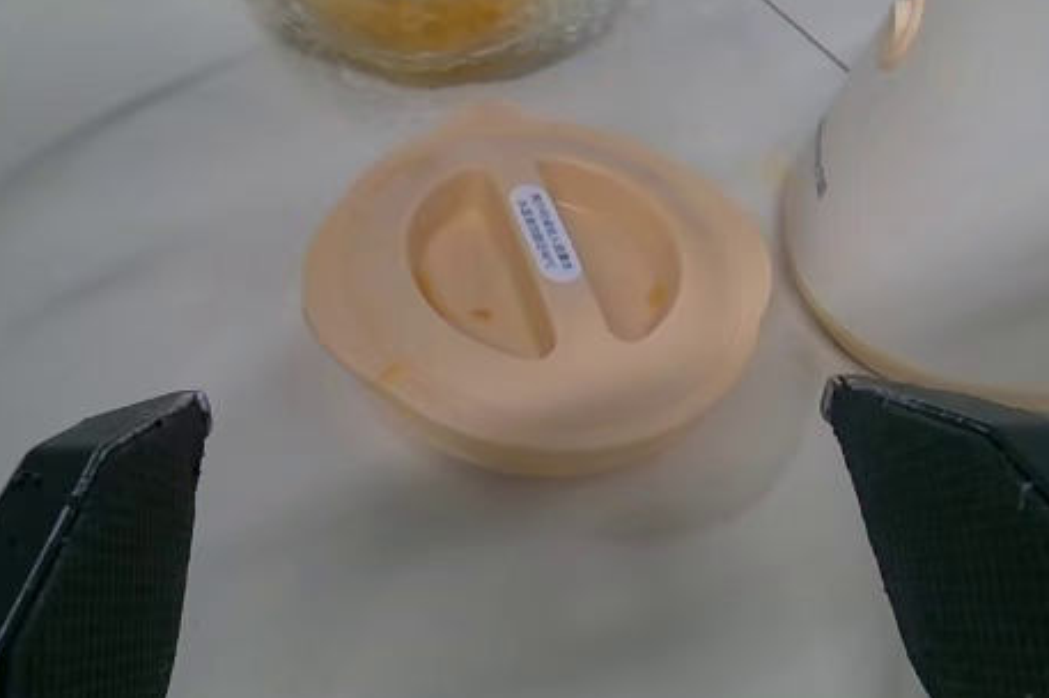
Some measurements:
Taking the camera as the origin, where is the lid? Express it as x, y, z in centimetres along x right, y down, z forward.
=> [3.3, -2.7, 26.1]
Determine the vector, in centimetres, from the camera's origin to the white label, with components along x right, y down, z forward.
=> [3.7, -4.4, 26.9]
